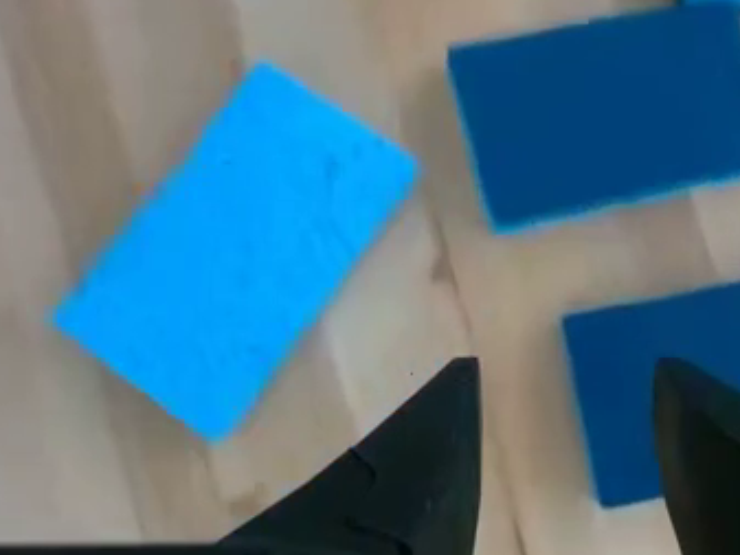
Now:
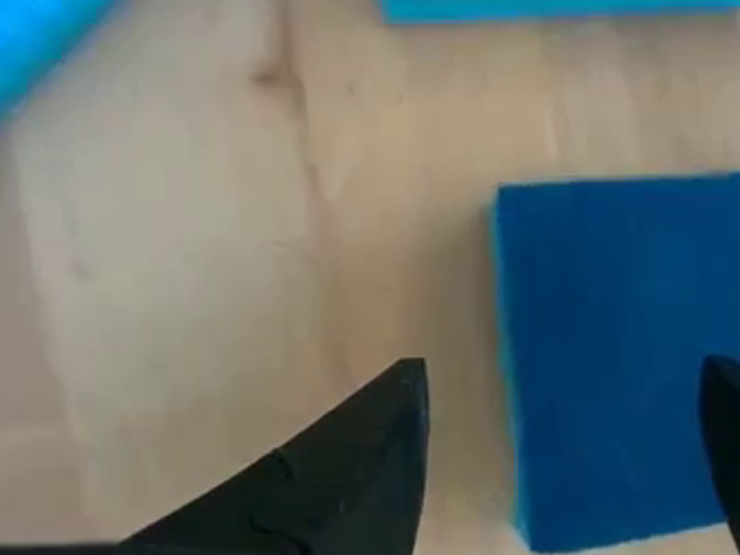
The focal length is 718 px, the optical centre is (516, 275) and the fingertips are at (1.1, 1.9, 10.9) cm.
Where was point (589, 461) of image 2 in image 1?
[629, 456]
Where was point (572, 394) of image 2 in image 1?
[615, 424]
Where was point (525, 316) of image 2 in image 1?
[585, 388]
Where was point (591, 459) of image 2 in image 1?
[630, 455]
